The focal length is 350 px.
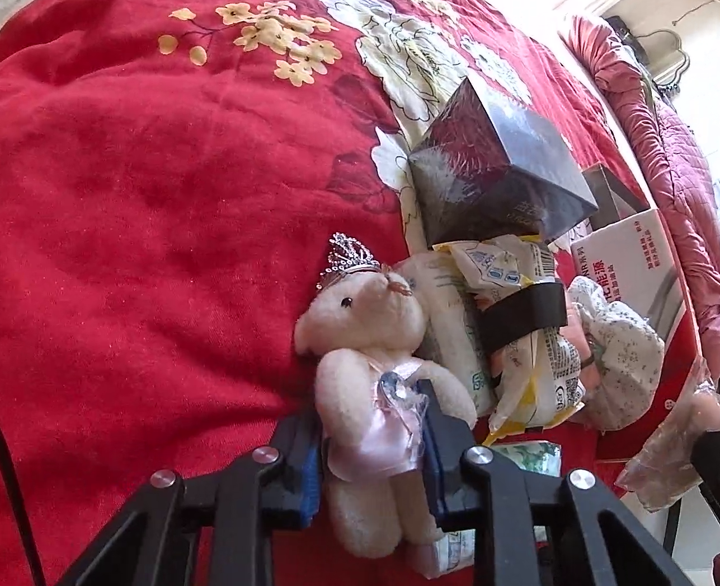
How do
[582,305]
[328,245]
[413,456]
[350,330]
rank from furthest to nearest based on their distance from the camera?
[582,305] → [328,245] → [350,330] → [413,456]

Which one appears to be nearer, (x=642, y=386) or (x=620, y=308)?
(x=642, y=386)

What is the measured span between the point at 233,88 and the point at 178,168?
0.06 metres

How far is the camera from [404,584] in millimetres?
106

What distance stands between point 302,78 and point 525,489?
0.687ft

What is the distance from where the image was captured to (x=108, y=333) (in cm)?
9.2

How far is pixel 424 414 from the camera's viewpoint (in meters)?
0.10

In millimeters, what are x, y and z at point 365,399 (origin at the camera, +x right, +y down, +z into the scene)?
(1, 31, 97)

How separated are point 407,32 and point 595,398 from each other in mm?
330

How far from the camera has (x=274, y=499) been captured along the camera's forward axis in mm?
68

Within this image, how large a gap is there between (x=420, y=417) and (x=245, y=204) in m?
0.10

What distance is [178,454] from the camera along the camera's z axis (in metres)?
0.09

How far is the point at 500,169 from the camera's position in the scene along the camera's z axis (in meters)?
0.13

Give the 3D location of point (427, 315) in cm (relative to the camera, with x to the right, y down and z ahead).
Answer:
(2.9, 1.0, 14.3)

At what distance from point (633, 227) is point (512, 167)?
149 mm

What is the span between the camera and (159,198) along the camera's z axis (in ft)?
0.37

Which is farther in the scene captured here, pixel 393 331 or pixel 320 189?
pixel 320 189

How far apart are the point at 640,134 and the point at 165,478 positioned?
111.8cm

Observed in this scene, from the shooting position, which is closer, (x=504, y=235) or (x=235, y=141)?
(x=235, y=141)

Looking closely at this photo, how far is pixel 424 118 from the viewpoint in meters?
0.21

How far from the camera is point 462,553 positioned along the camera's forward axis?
9.7cm

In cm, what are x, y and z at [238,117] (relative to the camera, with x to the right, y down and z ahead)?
(-5.7, -8.1, 13.6)

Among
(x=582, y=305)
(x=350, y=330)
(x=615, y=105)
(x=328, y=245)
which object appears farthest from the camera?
(x=615, y=105)
